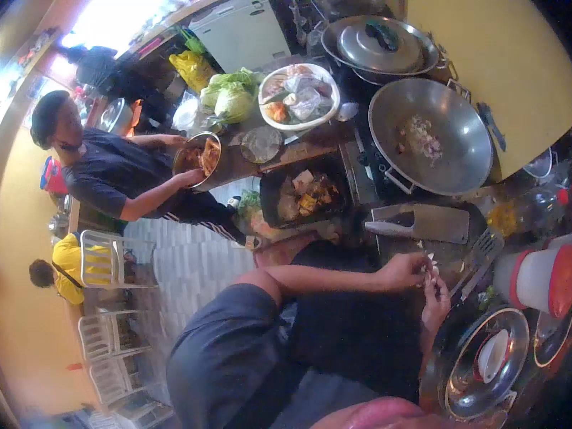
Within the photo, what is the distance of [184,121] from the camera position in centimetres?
85.7

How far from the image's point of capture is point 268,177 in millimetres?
1189

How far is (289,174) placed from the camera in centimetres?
117.3

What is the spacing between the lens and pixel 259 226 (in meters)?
1.429

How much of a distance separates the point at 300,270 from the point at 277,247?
113.3cm

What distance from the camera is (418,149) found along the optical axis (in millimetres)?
575

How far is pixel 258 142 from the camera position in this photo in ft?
2.850

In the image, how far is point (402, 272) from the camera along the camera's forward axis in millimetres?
369

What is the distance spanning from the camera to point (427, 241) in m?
0.448

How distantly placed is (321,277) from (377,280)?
10.7 cm

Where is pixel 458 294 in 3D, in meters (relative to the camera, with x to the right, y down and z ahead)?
(0.428, 0.193, 0.389)

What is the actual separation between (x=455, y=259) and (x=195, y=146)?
1.051 metres

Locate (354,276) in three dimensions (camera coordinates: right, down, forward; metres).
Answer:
(0.129, 0.115, 0.385)

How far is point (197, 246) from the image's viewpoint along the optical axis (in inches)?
64.82

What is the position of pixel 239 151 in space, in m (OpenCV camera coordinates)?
(-0.192, -0.262, 0.878)

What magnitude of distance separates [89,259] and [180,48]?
212.3 centimetres

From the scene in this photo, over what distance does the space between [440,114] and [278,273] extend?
688 mm

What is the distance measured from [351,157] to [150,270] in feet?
6.424
